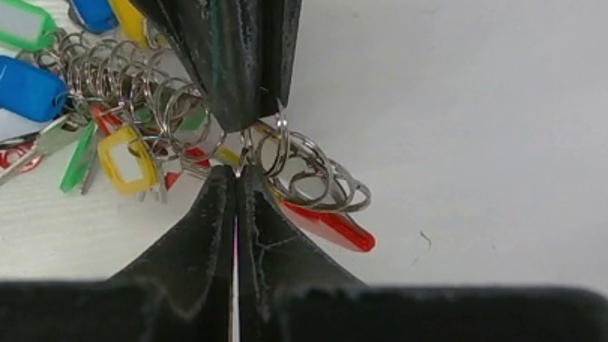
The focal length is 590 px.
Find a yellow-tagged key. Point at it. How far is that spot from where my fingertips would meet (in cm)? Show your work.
Where the fingertips would meet: pixel (237, 176), depth ≈ 14.9 cm
Yellow-tagged key: pixel (129, 167), depth ≈ 21.4 cm
Forward = object depth − fingertip depth = 21.4 − 14.9 = 6.5 cm
Right of the fingertips ≈ -4.0 cm
Down from the fingertips ≈ 0.4 cm
Total distance = √(forward² + right² + down²) = √(6.5² + (-4.0)² + 0.4²) = 7.6 cm
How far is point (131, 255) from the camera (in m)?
0.272
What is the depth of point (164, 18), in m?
0.140
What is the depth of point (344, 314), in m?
0.033
